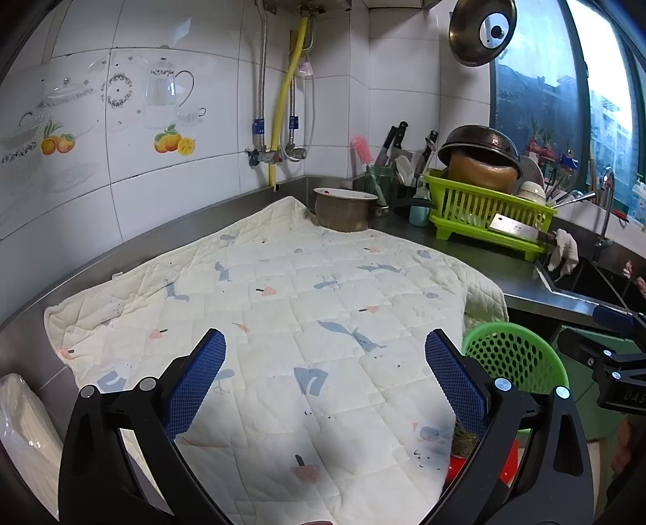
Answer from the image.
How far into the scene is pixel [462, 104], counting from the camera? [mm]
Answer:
692
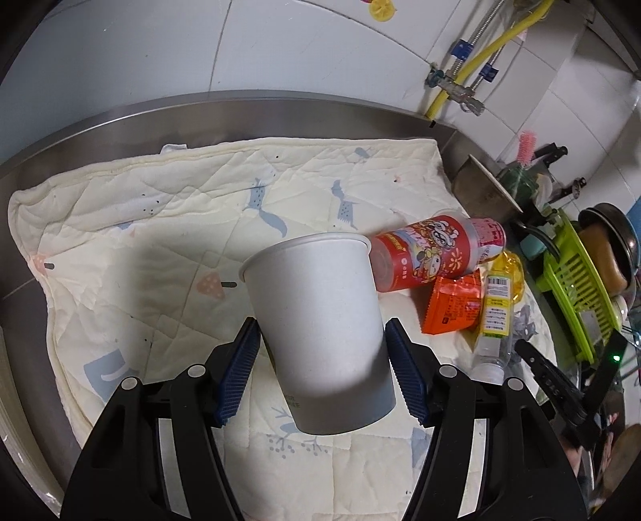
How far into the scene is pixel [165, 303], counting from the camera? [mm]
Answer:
163
